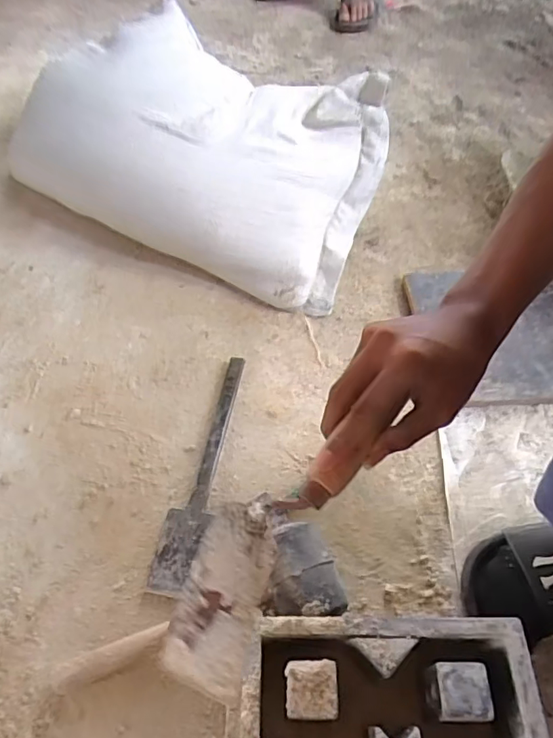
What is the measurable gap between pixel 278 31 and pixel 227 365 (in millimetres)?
996

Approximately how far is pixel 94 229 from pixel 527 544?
806mm

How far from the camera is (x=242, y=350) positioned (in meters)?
0.748

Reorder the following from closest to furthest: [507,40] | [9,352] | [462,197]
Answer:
[9,352]
[462,197]
[507,40]

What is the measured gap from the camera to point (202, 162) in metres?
0.806

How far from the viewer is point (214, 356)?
2.466 ft

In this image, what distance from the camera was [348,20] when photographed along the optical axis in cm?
144.7

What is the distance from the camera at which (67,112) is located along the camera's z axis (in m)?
0.819

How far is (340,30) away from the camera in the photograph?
141.0 centimetres

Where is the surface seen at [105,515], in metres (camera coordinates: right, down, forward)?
(-0.202, 0.174, 0.611)

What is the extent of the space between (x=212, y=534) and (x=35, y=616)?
342 mm

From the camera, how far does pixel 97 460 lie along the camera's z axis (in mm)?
654

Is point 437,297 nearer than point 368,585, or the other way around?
point 368,585

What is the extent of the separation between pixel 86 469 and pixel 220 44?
1.176 metres

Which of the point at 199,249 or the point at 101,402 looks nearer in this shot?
the point at 101,402

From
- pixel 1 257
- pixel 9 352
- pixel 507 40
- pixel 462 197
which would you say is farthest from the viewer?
pixel 507 40

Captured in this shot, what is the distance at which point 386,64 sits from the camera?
1.450 meters

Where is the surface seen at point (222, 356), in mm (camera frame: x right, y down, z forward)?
(-78, -17, 747)

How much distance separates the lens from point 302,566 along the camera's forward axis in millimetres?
501

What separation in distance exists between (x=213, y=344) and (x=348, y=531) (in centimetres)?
33.4

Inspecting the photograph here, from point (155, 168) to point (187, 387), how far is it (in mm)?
350

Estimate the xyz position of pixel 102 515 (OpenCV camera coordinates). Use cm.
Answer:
(-20.7, 17.4, 61.1)

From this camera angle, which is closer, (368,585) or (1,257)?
(368,585)
